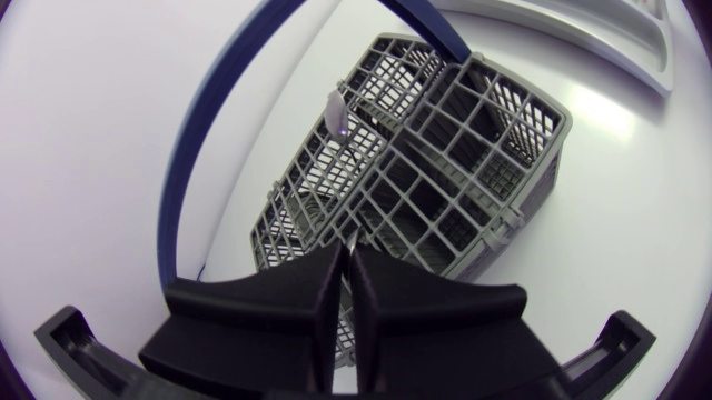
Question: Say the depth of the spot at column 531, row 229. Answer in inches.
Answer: 6.4 in

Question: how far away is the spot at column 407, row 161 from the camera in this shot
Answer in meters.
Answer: 0.123 m

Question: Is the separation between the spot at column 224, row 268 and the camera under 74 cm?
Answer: yes

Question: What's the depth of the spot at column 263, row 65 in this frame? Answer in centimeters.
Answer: 50.1 cm

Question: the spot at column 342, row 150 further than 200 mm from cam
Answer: no

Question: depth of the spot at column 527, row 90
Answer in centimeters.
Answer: 8.4 cm

